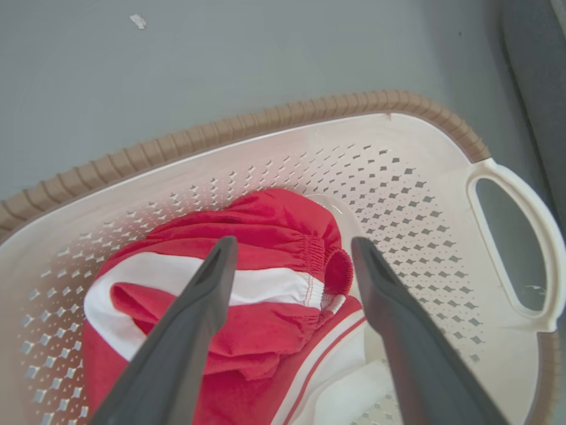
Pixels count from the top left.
* **depth of the basket at 394,177:** 21.5 cm
* **which farther the clothing at 277,248 or the spot at pixel 89,211:** The clothing at 277,248
* **the spot at pixel 479,288 depth value:** 19.1 cm
* **estimated depth of the spot at pixel 21,82:** 23.5 cm
* **3D dist the clothing at 277,248 to the basket at 394,177:** 10.6 cm
* **the spot at pixel 36,94 z distance from camera:** 23.8 cm
* **the spot at pixel 417,166 distance to camera:** 19.5 cm
* **the spot at pixel 158,58 depth estimate:** 26.9 cm
